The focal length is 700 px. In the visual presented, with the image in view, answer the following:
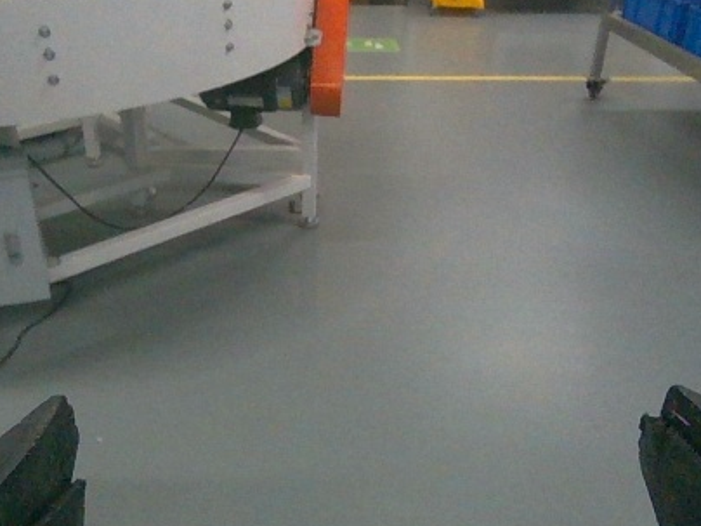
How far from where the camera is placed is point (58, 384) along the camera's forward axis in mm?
1569

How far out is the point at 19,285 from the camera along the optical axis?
1525 millimetres

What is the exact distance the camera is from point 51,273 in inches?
65.14

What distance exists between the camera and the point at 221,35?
1.461 meters

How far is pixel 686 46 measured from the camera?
2671 millimetres

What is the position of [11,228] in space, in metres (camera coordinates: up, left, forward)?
(0.073, 0.722, 1.452)

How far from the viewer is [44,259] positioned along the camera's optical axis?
1.529 m

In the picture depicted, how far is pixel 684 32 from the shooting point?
268.4cm

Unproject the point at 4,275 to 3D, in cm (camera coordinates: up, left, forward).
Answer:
(-2.7, 75.9, 149.6)

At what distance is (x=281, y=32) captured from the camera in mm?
1646

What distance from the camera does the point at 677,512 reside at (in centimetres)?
10.9
